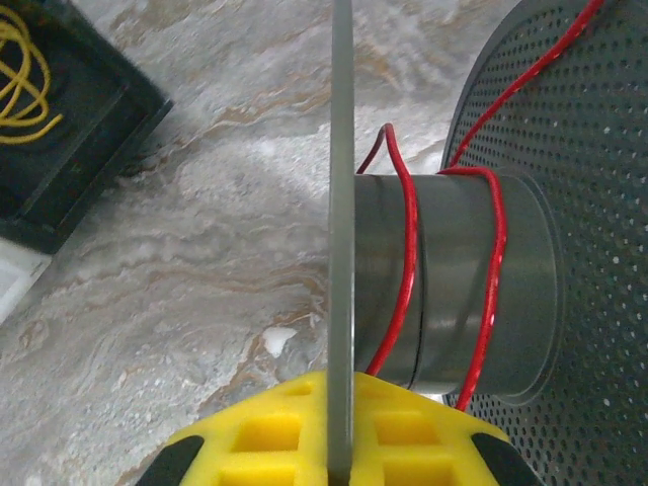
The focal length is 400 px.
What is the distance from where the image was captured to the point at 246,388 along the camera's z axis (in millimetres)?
257

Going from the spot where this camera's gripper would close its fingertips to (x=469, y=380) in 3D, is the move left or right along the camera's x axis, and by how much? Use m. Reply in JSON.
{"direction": "right", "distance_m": 0.038}

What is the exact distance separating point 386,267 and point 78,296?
0.237 meters

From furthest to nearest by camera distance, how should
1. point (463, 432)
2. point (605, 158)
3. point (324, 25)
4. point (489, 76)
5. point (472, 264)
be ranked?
point (324, 25), point (489, 76), point (472, 264), point (605, 158), point (463, 432)

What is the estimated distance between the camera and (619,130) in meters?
0.088

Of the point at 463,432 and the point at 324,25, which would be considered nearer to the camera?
the point at 463,432

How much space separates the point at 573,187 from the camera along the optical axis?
0.103 metres

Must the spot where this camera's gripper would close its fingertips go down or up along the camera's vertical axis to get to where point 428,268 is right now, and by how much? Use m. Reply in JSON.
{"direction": "up", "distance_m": 0.028}

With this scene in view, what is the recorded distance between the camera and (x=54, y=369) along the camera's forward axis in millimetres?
257

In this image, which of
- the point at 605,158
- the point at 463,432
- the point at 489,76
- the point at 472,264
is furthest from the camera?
the point at 489,76

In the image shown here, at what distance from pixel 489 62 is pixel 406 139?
121 millimetres

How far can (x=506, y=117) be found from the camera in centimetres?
13.8

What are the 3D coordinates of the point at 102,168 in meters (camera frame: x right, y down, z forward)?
(-0.135, -0.045, 0.235)

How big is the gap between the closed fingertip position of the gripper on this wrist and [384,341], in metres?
0.022

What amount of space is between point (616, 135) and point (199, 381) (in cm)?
25.2

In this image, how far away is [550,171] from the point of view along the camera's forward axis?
11.3 centimetres

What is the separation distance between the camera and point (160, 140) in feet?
0.887

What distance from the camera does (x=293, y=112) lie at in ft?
0.895

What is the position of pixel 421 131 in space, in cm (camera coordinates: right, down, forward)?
(6.4, -7.7, 27.3)

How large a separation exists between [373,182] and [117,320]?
21.4 centimetres

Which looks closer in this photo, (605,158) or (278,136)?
(605,158)

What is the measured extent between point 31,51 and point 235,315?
0.712 feet

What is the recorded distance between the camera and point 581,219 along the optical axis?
0.100 metres

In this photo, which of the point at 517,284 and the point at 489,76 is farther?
the point at 489,76

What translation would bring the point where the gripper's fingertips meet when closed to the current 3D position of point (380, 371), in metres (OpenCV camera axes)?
(0.014, 0.003, 0.024)

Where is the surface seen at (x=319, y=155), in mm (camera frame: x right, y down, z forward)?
(-6, -60, 270)

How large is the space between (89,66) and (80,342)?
0.604 feet
